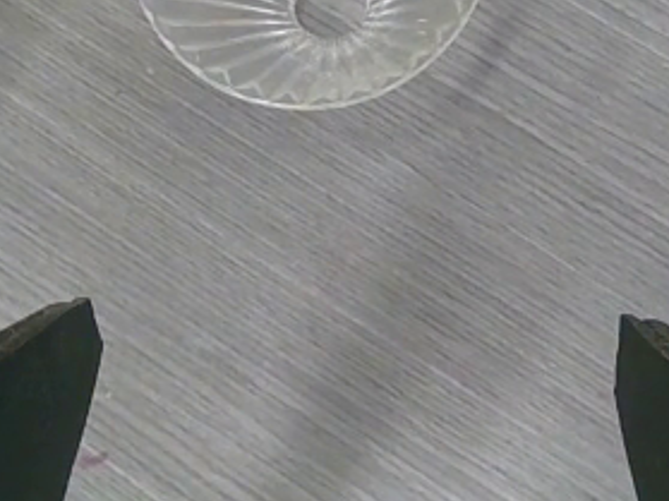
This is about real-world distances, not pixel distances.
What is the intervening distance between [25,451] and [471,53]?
22.9 centimetres

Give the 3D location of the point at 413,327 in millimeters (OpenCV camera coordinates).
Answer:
(26, 25, 311)

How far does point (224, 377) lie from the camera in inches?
12.45

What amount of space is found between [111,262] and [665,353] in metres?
0.23

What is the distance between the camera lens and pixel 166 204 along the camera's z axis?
0.32m

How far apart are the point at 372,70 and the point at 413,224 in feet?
0.23

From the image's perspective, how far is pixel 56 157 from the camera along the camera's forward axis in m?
0.33

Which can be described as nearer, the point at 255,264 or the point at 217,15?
the point at 217,15

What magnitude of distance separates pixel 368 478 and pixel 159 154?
129 mm

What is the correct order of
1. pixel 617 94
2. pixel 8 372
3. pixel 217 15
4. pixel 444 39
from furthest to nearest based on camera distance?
1. pixel 617 94
2. pixel 217 15
3. pixel 444 39
4. pixel 8 372

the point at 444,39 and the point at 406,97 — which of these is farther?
the point at 406,97

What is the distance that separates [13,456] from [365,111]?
217mm

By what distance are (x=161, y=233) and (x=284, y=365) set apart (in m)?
0.06

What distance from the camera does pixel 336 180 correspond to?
12.47 inches

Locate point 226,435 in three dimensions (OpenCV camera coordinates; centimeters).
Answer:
(-3.6, 6.1, 31.5)

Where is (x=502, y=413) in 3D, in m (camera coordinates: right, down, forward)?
(0.055, 0.053, 0.307)

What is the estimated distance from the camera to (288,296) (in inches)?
12.43

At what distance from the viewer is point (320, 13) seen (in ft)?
1.03

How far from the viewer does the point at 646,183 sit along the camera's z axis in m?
0.31

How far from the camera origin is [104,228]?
1.060 feet

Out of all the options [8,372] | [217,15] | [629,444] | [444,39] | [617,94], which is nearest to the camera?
[8,372]

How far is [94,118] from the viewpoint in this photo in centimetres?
32.6

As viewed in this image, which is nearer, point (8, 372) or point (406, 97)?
point (8, 372)
